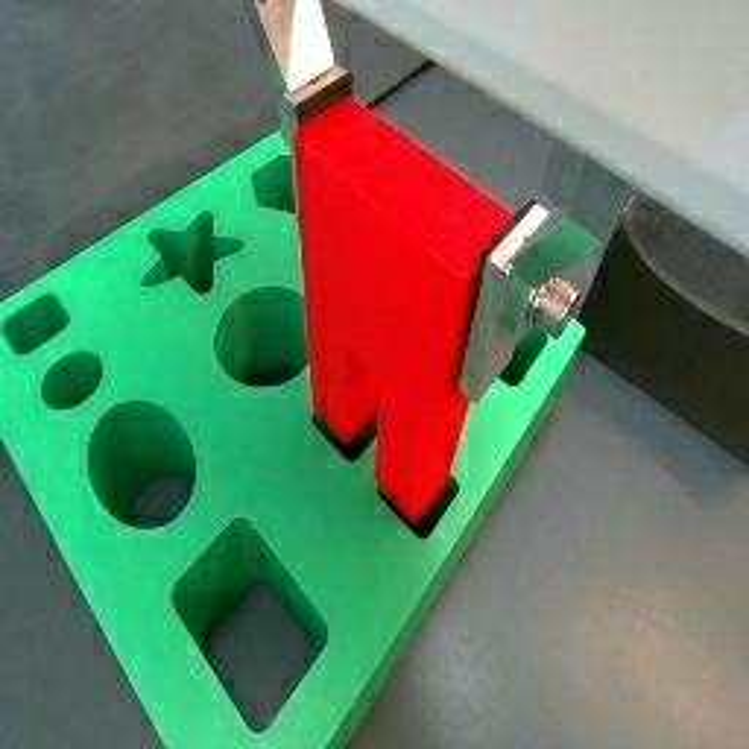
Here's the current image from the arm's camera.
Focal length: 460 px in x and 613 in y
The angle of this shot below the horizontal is 50°.
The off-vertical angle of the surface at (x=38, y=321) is 1°.
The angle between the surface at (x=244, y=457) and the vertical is 90°.
